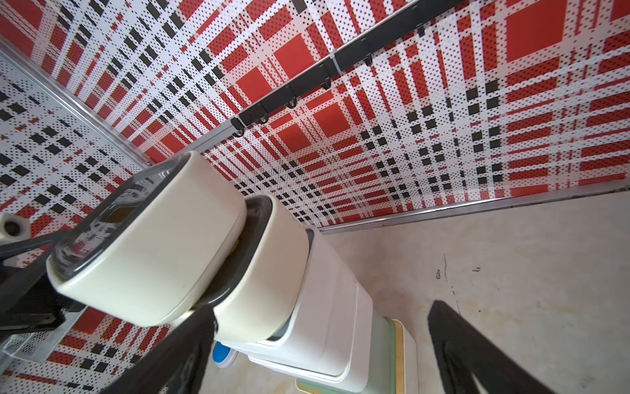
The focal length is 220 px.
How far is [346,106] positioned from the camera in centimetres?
49.2

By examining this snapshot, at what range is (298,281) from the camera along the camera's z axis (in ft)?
0.674

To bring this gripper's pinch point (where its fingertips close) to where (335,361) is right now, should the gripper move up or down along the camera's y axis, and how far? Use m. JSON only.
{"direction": "down", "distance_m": 0.122}

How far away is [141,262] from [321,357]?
0.613 feet

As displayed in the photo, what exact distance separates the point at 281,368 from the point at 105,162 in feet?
2.514

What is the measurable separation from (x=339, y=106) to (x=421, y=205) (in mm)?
379

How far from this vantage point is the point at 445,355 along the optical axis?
8.9 centimetres

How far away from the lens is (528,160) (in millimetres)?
490

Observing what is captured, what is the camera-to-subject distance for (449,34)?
36.3cm

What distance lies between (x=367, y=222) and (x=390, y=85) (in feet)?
1.371

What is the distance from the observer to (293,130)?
56.3cm

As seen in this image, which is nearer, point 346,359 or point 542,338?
point 346,359

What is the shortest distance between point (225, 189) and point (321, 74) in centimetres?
31.5

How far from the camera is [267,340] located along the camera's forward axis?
0.650 feet

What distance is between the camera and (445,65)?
0.397 metres

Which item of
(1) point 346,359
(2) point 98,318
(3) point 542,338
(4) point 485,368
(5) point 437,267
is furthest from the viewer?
(2) point 98,318

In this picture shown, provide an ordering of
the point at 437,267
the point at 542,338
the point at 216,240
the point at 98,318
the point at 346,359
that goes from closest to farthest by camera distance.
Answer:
the point at 216,240
the point at 346,359
the point at 542,338
the point at 437,267
the point at 98,318

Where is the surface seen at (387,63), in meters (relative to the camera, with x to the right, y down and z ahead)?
(0.132, -0.227, 0.413)

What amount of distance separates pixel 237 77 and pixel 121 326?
716mm

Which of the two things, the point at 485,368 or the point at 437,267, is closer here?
the point at 485,368

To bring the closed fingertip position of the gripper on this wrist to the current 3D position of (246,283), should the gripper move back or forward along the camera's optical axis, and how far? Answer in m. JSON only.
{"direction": "forward", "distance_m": 0.067}

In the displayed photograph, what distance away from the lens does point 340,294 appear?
10.73 inches

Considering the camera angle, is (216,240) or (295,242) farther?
(295,242)

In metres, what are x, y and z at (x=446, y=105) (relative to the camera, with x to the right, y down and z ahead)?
(0.263, -0.166, 0.448)

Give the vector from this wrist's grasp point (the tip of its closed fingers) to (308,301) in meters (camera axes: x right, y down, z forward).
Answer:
(-0.009, 0.048, 0.121)

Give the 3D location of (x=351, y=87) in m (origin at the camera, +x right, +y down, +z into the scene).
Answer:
(0.071, -0.206, 0.459)

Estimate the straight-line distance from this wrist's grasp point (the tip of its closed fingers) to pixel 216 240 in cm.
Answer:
10.7
